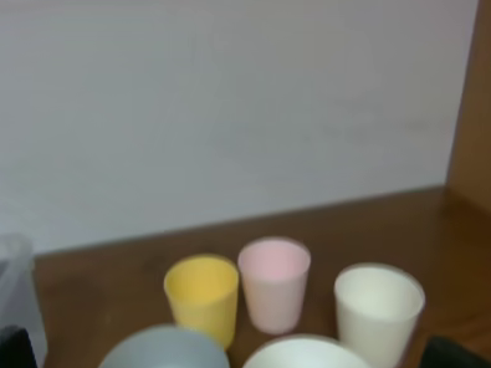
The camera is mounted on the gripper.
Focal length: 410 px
Suppose the pink cup @ (275, 259) is pushed on its right side, camera view. Does it slide toward the yellow cup @ (200, 284)?
Answer: yes
Seen from the camera, does reaching the pink cup @ (275, 259) from its left put the hand between the yellow cup @ (200, 284) and the pink cup @ (275, 259)?
Answer: yes
